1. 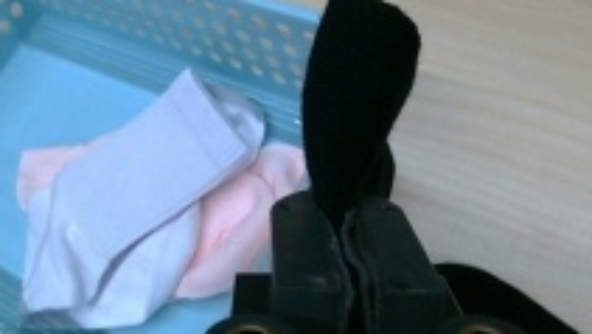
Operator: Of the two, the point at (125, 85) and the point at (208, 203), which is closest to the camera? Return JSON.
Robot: {"result": "point at (208, 203)"}
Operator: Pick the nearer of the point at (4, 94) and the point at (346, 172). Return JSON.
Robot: {"result": "point at (346, 172)"}
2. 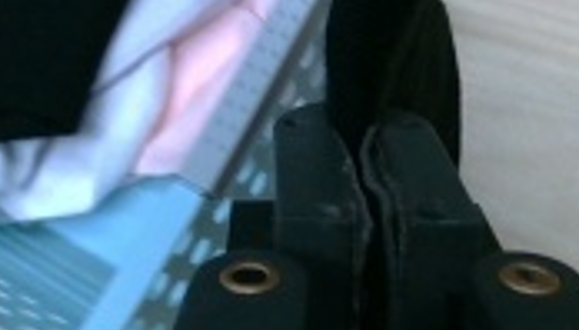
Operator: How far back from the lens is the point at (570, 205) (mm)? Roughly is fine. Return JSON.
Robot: {"result_mm": 245}
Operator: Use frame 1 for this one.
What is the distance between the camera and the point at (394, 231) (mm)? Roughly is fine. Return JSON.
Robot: {"result_mm": 92}
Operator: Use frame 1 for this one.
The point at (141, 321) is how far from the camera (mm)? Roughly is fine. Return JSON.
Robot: {"result_mm": 313}
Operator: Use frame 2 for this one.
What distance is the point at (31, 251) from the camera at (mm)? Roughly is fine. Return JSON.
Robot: {"result_mm": 291}
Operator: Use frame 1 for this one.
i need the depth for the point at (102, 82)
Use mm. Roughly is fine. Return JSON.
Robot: {"result_mm": 404}
